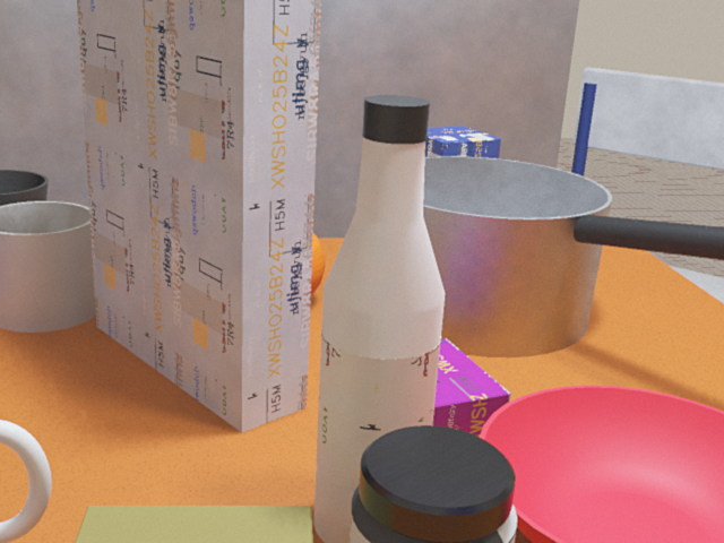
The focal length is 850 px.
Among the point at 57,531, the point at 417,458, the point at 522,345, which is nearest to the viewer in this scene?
the point at 417,458

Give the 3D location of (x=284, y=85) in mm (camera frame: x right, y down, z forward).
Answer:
(-44, -107, 489)

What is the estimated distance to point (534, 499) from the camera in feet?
1.582

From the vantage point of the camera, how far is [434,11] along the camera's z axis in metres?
1.097

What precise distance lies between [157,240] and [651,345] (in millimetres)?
409

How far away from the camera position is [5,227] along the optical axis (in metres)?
0.710

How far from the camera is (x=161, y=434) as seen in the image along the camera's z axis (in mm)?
541

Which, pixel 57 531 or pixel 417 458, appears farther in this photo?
pixel 57 531

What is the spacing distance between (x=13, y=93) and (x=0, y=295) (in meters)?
0.468

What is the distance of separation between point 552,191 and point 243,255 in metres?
0.385

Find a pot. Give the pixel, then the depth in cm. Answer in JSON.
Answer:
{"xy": [550, 260], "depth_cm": 65.0}

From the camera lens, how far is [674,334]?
2.411 feet

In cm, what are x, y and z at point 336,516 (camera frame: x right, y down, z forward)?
(-1.3, 12.6, 44.0)

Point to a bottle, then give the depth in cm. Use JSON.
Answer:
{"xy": [378, 311], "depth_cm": 39.4}

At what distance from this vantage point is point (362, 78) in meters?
1.110

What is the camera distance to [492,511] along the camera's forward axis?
0.298 meters

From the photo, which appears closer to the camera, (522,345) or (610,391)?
(610,391)

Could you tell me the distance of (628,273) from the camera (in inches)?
34.41

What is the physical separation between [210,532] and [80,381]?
25.4cm
